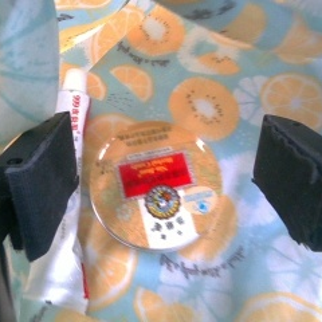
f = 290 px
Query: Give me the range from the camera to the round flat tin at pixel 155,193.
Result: The z-distance from the camera to the round flat tin at pixel 155,193 is 15.0 cm.
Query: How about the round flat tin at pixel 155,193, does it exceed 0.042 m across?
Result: yep
